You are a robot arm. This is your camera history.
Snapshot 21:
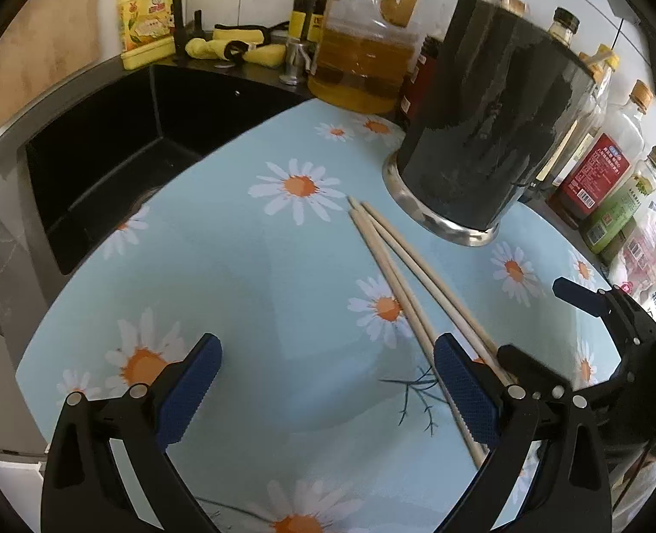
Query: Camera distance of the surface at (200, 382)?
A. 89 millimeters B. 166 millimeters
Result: A
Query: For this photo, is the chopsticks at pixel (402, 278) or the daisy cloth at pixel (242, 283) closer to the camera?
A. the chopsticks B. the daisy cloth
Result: B
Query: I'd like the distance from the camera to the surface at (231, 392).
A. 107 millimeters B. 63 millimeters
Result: A
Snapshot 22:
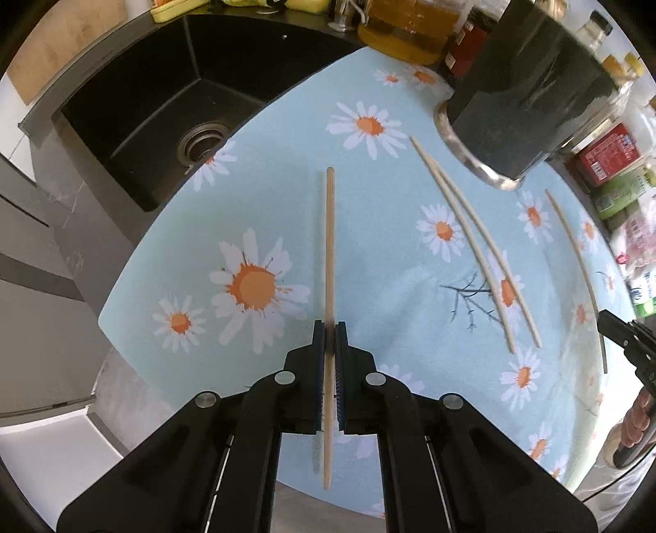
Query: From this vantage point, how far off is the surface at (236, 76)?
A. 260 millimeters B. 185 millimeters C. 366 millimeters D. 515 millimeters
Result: C
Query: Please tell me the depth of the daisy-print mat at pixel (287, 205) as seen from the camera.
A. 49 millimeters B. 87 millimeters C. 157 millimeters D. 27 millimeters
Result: C
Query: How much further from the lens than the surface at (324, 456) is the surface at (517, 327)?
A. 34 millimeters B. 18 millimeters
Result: A
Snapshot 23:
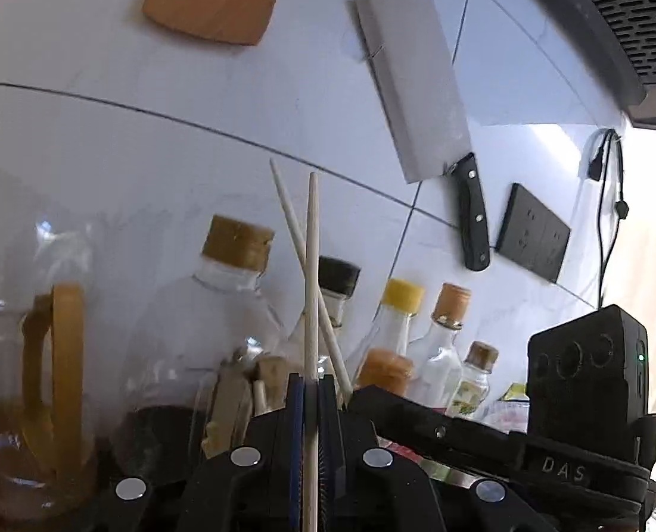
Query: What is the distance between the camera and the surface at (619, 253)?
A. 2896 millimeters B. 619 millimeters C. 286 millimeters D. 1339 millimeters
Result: B
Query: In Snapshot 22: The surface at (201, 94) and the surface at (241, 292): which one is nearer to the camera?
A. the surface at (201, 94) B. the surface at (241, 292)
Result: B
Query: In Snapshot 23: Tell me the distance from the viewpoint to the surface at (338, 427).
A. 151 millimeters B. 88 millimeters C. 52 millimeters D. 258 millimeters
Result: B
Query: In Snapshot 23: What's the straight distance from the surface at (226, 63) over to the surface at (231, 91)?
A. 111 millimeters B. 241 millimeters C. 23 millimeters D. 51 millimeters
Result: C
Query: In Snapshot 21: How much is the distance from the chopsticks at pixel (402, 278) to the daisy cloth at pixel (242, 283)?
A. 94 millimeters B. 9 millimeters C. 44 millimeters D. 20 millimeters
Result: A
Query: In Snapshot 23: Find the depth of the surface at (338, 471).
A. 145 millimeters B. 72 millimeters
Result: B
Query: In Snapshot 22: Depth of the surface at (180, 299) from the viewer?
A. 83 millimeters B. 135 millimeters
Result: B
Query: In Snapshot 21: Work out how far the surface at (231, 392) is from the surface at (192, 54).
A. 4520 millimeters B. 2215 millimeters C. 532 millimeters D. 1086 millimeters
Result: C
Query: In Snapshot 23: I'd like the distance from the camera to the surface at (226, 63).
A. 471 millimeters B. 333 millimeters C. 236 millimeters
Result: C
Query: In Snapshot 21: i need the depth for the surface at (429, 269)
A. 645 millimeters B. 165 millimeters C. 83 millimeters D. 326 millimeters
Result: B
